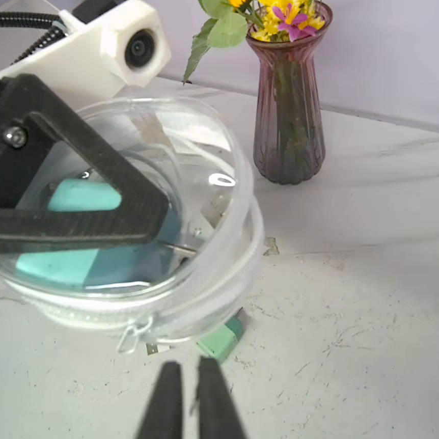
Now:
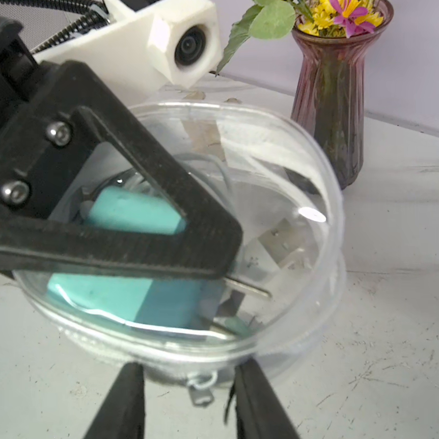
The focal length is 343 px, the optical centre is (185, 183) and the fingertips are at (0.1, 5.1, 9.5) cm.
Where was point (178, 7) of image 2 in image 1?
[123, 16]
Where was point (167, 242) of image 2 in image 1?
[106, 216]
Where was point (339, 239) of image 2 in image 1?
[249, 194]
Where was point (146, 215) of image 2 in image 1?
[92, 197]
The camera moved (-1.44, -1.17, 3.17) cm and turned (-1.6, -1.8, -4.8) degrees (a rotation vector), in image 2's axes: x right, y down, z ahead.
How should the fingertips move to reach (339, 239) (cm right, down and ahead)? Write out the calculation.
Match in image 1: (249, 194)
Lens distortion: small
Corrected for the turn = (249, 194) rotated by (1.6, 1.8, 4.8) degrees = (259, 190)
Shift in x = 259 - 339 = -80 px
Pixels from centre = 259 - 185 = 74 px
Depth = (focal length × move right - pixels from centre × move ahead) / shift = (343 × (-1.44) - 74 × 3.17) / (-80) = (-493.92 - 234.58) / (-80) = -728.5 / (-80) = 9.1 cm
Right of the camera = (x - centre x) × depth / focal length = (339 - 185) × 9.1 / 343 = 4.1 cm
Down from the camera = (y - centre y) × depth / focal length = (239 - 183) × 9.1 / 343 = 1.5 cm
Offset = (right, down, depth) - fingertips = (4.1, 1.5, 9.1) - (0.1, 5.1, 9.5) = (4.0, -3.6, -0.4) cm
Would closing now pinch that exact spot? no
